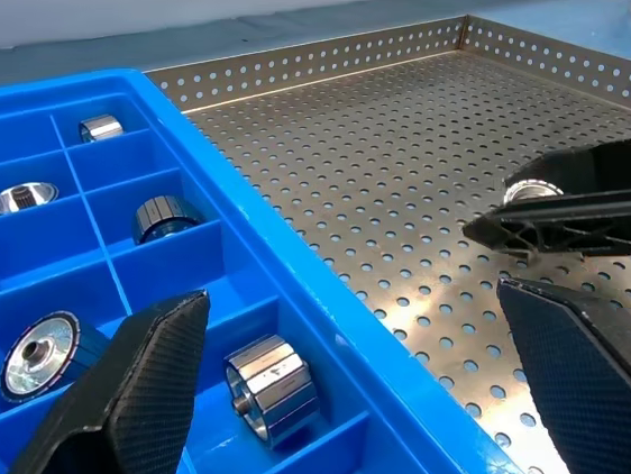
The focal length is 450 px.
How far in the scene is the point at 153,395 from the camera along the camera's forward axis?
73mm

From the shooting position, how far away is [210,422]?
0.545 ft

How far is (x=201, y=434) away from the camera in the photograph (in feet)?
0.535

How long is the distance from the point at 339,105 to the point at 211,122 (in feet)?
0.387

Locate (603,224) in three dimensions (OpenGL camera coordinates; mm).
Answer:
(134, 6, -206)

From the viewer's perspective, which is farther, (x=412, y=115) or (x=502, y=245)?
(x=412, y=115)

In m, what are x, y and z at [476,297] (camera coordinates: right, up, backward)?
(0.083, -0.031, -0.229)

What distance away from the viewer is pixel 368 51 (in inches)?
18.67

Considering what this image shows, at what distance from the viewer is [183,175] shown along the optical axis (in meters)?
0.237

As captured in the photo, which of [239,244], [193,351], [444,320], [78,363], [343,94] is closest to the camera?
[193,351]

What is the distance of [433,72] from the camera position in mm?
484

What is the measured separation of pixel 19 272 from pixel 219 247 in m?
0.105

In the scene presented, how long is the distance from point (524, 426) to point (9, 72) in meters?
0.535

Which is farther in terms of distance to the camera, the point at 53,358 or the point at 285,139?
the point at 285,139

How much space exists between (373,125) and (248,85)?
126 millimetres

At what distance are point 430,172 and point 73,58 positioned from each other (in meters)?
0.407

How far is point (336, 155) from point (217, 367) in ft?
0.683

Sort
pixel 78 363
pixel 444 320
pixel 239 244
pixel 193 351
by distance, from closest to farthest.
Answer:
pixel 193 351, pixel 78 363, pixel 239 244, pixel 444 320

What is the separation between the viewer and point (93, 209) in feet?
0.738

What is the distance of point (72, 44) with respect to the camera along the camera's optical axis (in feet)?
1.679

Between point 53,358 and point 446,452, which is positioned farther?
point 53,358

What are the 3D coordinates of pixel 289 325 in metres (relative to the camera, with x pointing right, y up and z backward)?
(-0.010, -0.033, -0.166)

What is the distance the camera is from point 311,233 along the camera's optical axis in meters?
0.265
